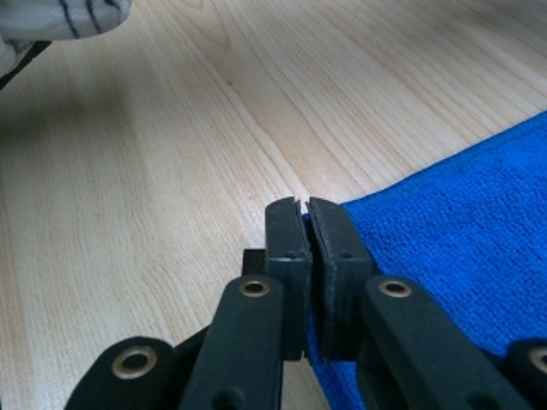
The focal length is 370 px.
(1) Calculate the distance from point (130, 69) to point (16, 142). (Unit: mm) Reply in plain English.
Solution: I get 64 mm.
(2) I'd like to know which is nearer the camera: point (94, 275) or point (130, 69). Reply in plain English.
Solution: Point (94, 275).
(3) For the log: distance between point (515, 238) and point (76, 322), in mm? Reply in plain English.
Solution: About 152 mm.
(4) Which is closest to the camera between point (76, 322) and point (16, 142)? Reply in plain English.
Solution: Should be point (76, 322).
(5) What's farther from the viewpoint: point (429, 77) or point (515, 238)? Reply in plain English.
Solution: Probably point (429, 77).
(6) Estimate how far from the lens point (111, 204) is. (Unit: mm) Reply in plain English.
Solution: About 146 mm from the camera.
